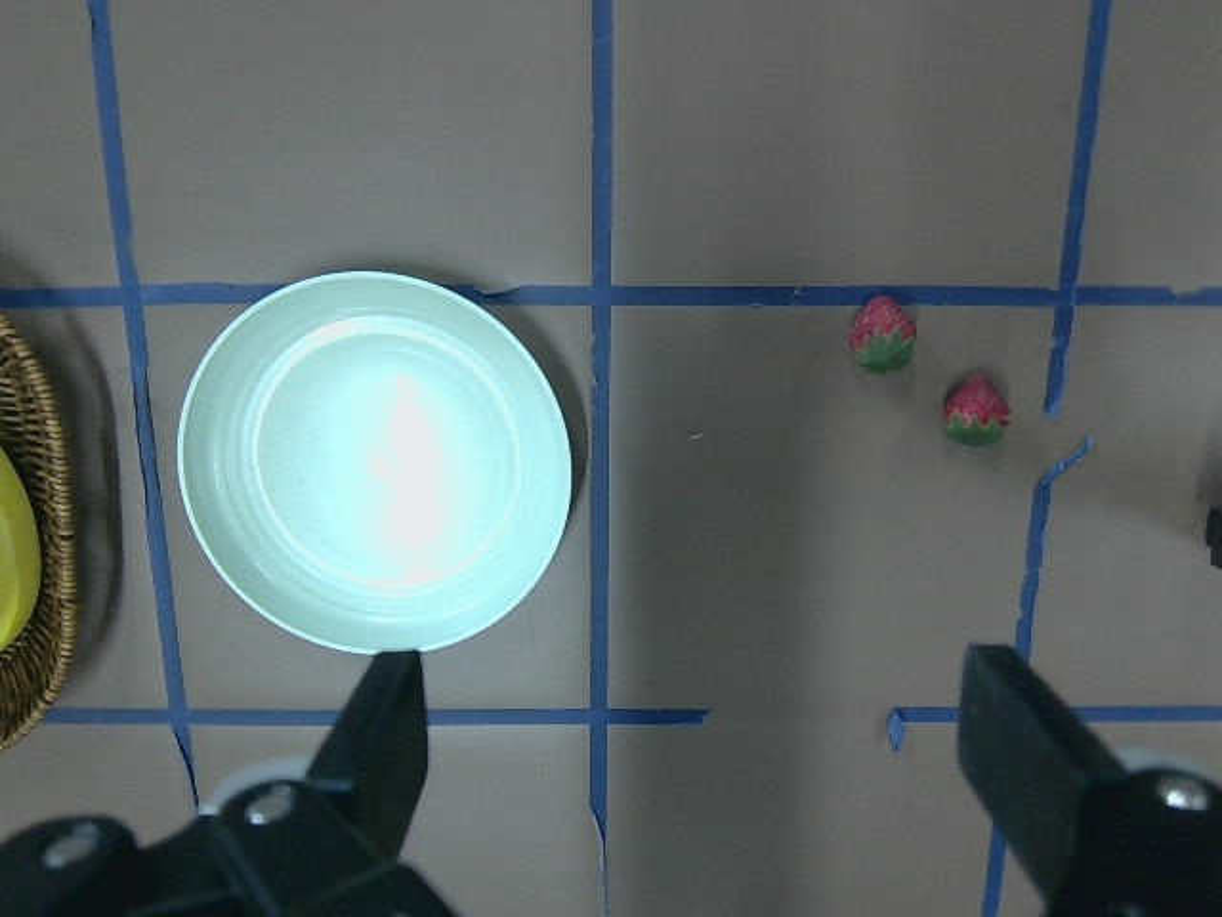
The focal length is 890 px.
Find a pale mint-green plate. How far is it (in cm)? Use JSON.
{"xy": [377, 459], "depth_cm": 46.1}
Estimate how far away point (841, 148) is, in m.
0.436
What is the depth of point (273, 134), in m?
0.431
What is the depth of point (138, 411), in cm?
46.1
